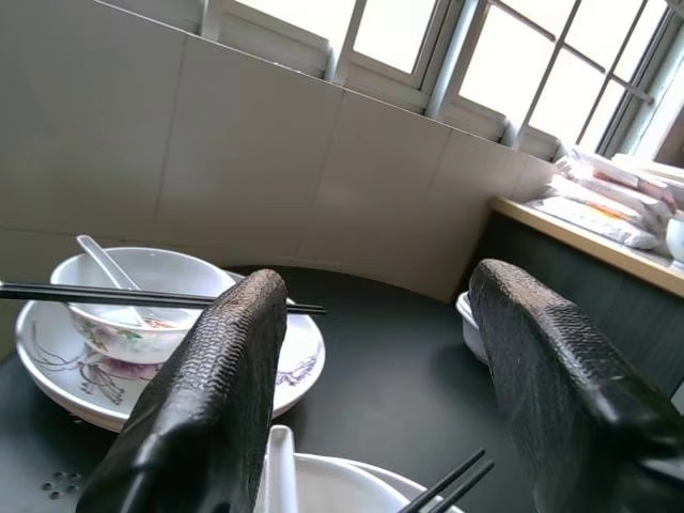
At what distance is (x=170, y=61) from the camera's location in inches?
17.58

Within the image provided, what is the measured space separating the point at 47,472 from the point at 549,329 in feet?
0.90

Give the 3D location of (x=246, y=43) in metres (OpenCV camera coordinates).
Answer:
(-0.121, -0.267, 0.550)

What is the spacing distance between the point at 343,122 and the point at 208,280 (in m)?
0.30

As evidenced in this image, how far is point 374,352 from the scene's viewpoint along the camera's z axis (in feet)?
1.51

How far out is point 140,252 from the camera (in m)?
0.38

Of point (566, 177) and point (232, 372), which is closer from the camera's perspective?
point (232, 372)

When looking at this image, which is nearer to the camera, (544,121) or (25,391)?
(25,391)

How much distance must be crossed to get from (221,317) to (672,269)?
0.70 metres

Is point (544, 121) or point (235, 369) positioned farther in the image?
point (544, 121)

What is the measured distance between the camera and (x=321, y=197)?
606mm

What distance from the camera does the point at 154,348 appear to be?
0.30 m

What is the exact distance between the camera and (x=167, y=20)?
0.49m

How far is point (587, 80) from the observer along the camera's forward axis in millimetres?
926

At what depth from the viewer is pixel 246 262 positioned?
0.59 meters

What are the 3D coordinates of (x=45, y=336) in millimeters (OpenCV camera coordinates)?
(-195, 56, 284)

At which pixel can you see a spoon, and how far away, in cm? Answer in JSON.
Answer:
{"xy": [280, 459], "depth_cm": 20.4}

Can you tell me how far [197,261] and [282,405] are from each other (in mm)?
170
